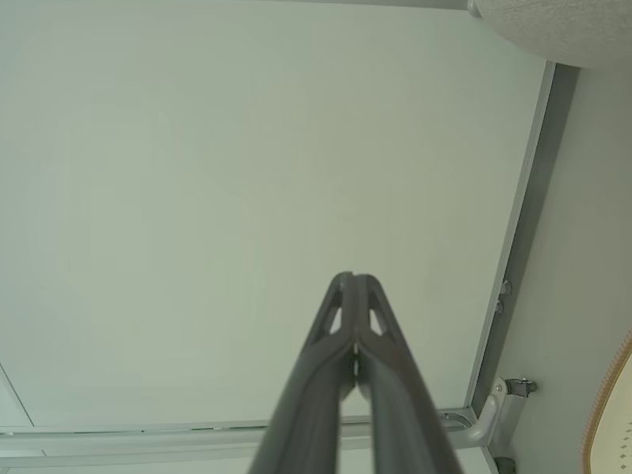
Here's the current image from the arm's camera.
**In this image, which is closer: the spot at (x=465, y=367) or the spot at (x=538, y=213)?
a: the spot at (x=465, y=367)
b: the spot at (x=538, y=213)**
b: the spot at (x=538, y=213)

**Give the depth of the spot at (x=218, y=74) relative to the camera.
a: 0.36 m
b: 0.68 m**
b: 0.68 m

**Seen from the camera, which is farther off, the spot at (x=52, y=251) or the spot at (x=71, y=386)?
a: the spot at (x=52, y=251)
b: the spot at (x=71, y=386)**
b: the spot at (x=71, y=386)

